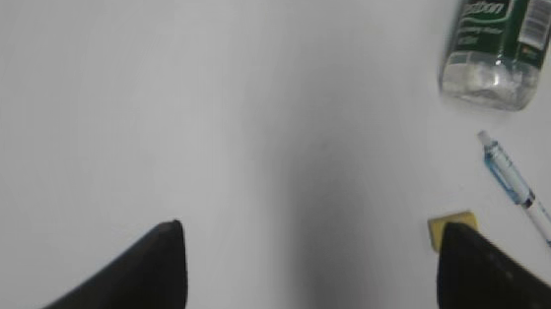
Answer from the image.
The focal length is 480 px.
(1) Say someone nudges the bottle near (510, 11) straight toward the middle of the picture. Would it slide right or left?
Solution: left
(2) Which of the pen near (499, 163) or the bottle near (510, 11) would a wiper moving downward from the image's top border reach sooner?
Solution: the bottle
